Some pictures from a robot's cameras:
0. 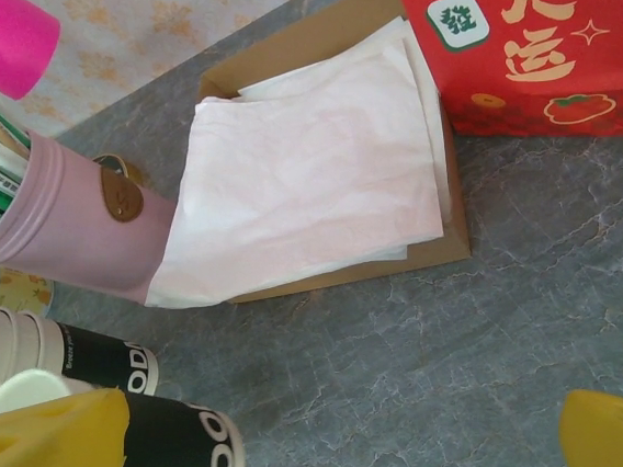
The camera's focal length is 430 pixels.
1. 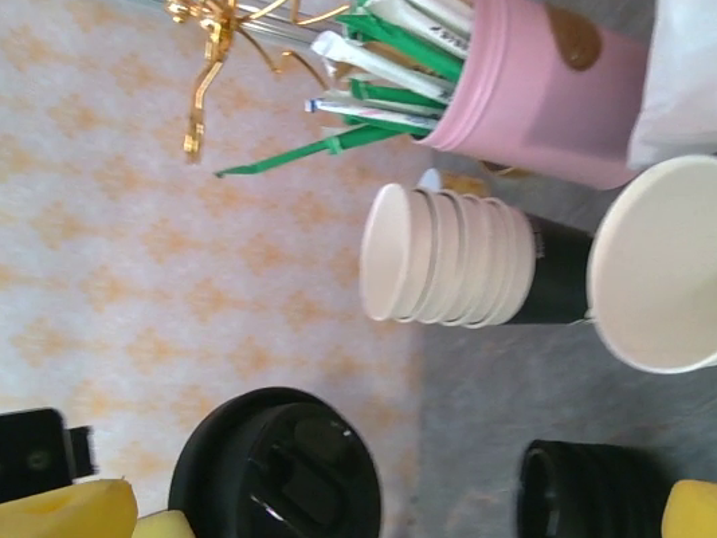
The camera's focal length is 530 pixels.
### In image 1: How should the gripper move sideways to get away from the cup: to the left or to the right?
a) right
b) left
b

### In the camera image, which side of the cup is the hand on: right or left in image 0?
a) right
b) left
a

